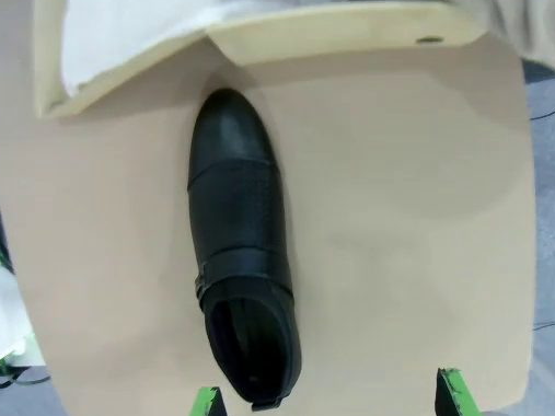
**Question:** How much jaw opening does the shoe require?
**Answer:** roughly 3.0 in

